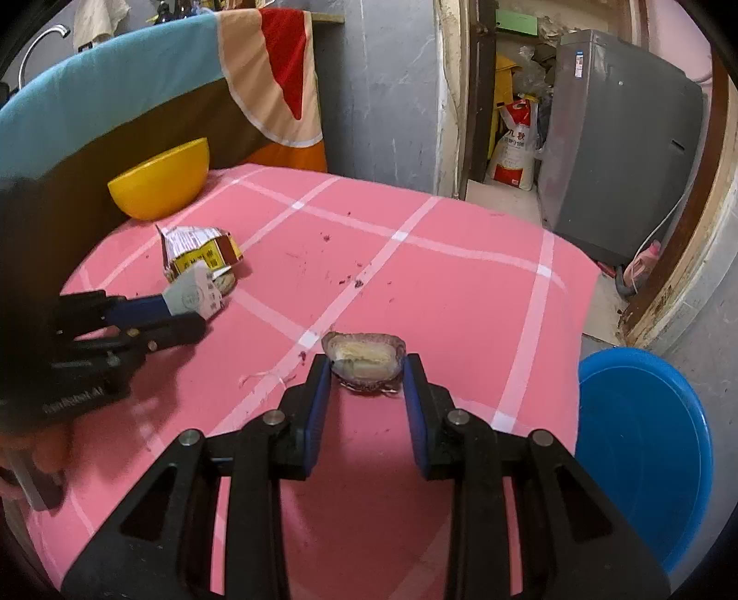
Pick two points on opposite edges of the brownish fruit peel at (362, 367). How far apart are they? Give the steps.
True size ≈ 2.7 cm
Edges: (362, 393), (364, 333)
Size in pixels = √((364 − 362)² + (393 − 333)²) = 60 px
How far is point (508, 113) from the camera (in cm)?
103.8
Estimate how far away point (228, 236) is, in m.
0.17
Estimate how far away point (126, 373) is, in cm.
9.1
